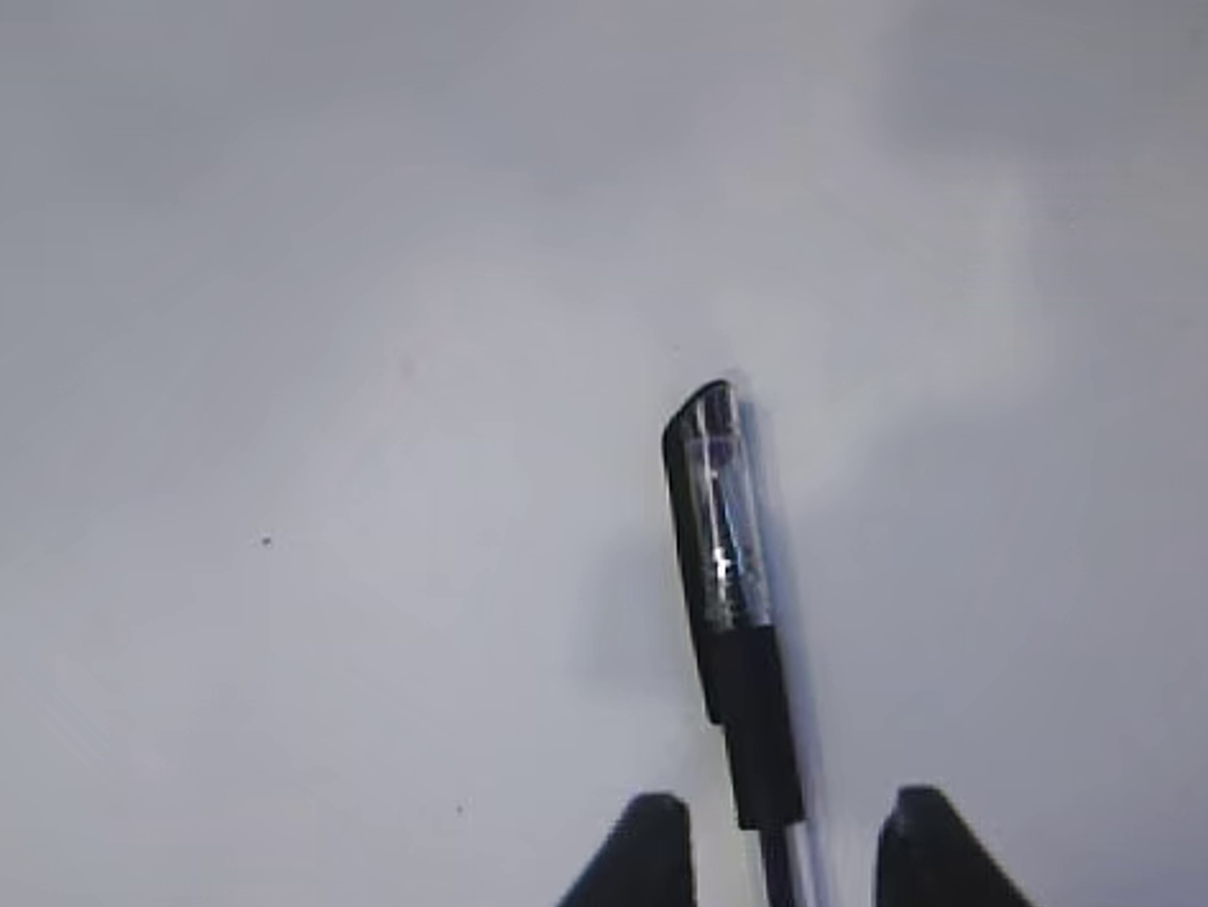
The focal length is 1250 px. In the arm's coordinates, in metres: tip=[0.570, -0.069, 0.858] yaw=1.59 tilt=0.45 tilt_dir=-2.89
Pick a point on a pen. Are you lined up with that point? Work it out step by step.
Pen: pixel (744, 691)
Where the gripper would land: (816, 733)
Gap right in the image ≈ -0.011 m
Gap up in the image ≈ 0.007 m
Image right, in the arm's axes = (cos(yaw), sin(yaw)) = (cos(1.59), sin(1.59)) = (-0.019, 1.000)
Image up, in the arm's axes = (-sin(yaw), cos(yaw)) = (-1.000, -0.019)
Move = gap right × image right + gap up × image up = -0.011 × (-0.019, 1.000) + 0.007 × (-1.000, -0.019) = (-0.007, -0.011) m
Goal = tip + move = (0.570, -0.069) + (-0.007, -0.011) = (0.563, -0.080) m
Length of the move = √((-0.007)² + (-0.011)²) = 0.013 m
Lined up (within 0.02 m)? 0.013 < 0.02, so yes
